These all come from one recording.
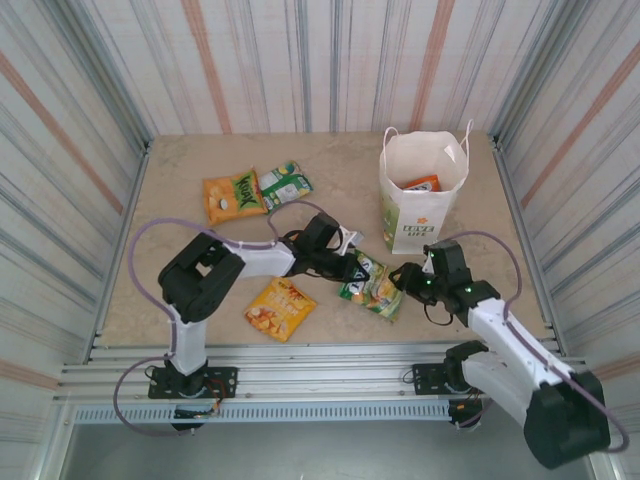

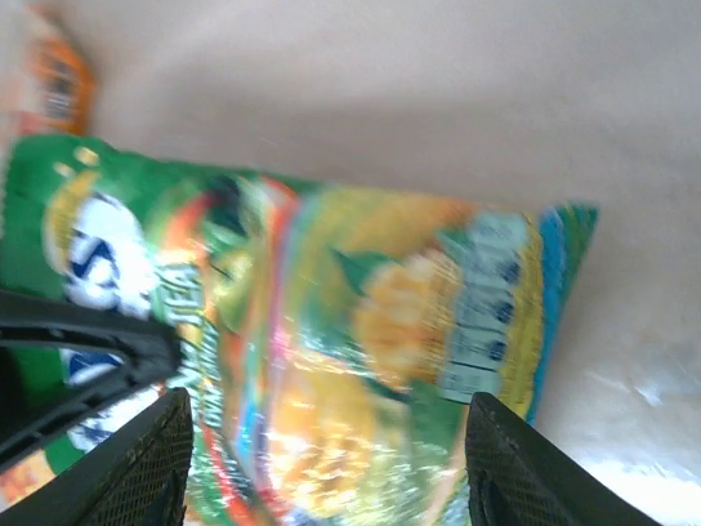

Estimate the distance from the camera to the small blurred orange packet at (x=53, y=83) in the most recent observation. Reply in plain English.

The depth of the small blurred orange packet at (x=53, y=83) in the most recent observation is 0.24 m.

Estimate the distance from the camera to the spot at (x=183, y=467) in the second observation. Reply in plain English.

Measured from the camera, the spot at (x=183, y=467) in the second observation is 0.09 m away.

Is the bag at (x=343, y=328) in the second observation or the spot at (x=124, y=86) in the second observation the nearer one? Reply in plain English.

Between the bag at (x=343, y=328) in the second observation and the spot at (x=124, y=86) in the second observation, the one more in the foreground is the bag at (x=343, y=328) in the second observation.

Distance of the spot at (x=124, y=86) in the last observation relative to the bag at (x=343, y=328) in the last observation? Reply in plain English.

The actual distance between the bag at (x=343, y=328) in the last observation and the spot at (x=124, y=86) in the last observation is close to 0.19 m.

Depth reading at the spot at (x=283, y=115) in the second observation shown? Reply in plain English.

The spot at (x=283, y=115) in the second observation shown is at a depth of 0.18 m.

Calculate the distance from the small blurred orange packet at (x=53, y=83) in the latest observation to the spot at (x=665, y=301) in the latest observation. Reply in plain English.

Between the small blurred orange packet at (x=53, y=83) in the latest observation and the spot at (x=665, y=301) in the latest observation, the distance is 0.27 m.

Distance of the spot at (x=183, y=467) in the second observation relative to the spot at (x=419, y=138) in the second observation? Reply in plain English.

Measured point to point, the spot at (x=419, y=138) in the second observation and the spot at (x=183, y=467) in the second observation are 0.11 m apart.

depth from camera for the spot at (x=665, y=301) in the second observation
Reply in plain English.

The camera is separated from the spot at (x=665, y=301) in the second observation by 0.12 m.

